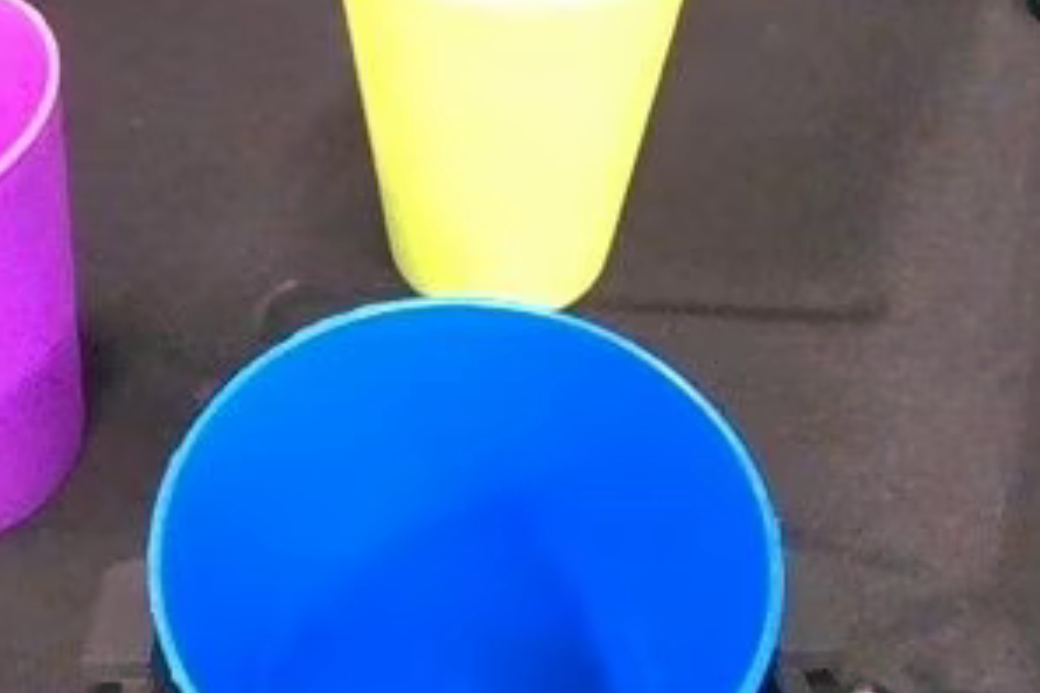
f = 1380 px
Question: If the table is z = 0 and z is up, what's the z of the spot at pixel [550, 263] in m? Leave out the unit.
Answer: 0.018

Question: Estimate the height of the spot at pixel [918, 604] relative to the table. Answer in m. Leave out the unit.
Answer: 0.000

